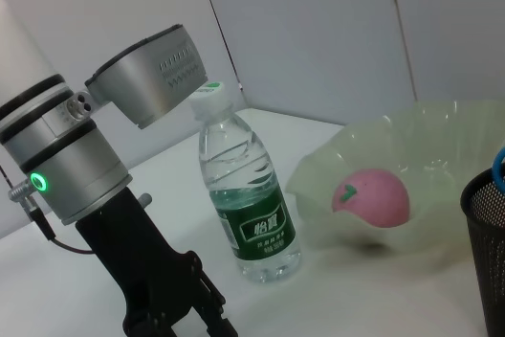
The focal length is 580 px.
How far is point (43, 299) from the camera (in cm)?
65.1
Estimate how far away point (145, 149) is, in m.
0.940
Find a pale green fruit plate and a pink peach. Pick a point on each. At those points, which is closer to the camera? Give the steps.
Pale green fruit plate: pixel (436, 138), depth ≈ 57.6 cm
Pink peach: pixel (370, 197), depth ≈ 48.5 cm
Depths: 48.5 < 57.6
Closer: pink peach
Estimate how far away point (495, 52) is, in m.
0.514
